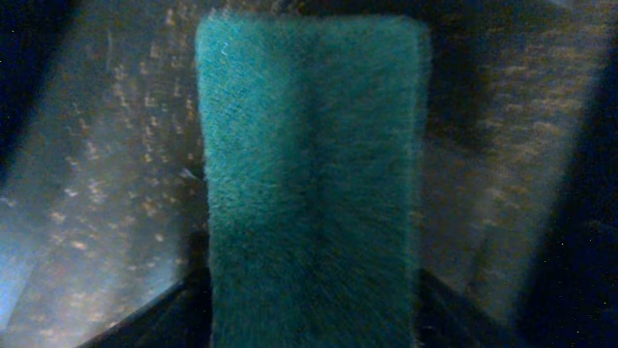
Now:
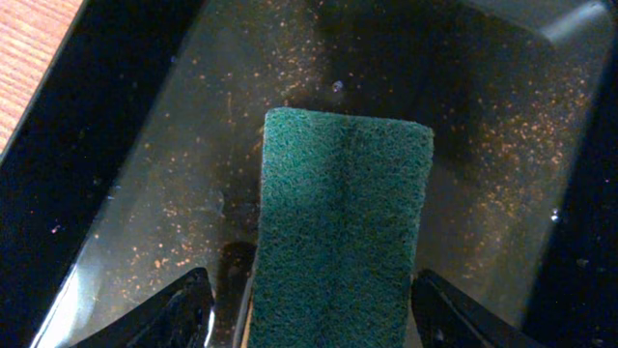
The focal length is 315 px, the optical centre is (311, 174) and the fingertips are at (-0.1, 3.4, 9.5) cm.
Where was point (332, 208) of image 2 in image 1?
[302, 147]
